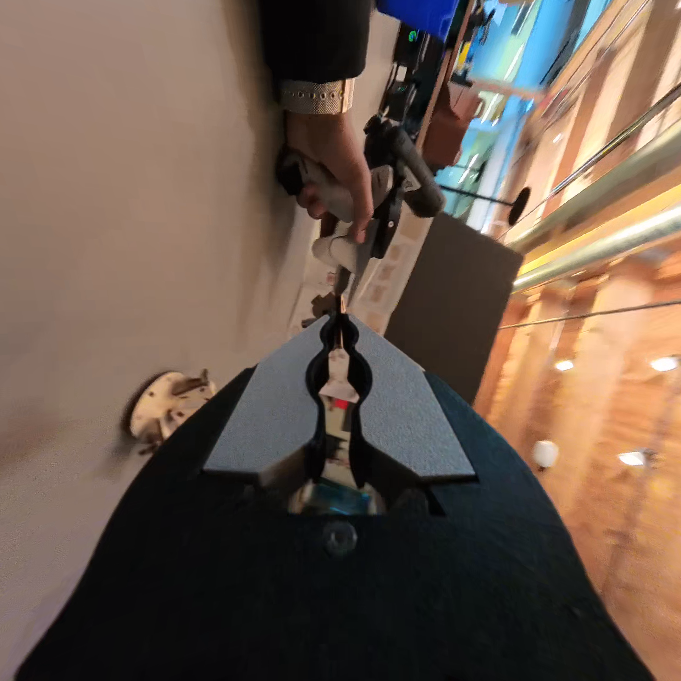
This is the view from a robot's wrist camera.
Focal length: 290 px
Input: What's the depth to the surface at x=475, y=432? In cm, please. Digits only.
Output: 7
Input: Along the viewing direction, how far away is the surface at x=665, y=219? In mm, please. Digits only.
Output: 2157
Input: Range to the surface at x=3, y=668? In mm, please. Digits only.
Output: 162
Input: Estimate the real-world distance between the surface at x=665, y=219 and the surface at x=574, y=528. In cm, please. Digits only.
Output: 289
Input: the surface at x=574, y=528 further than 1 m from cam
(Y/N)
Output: Y
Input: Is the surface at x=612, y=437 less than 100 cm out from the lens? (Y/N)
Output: N
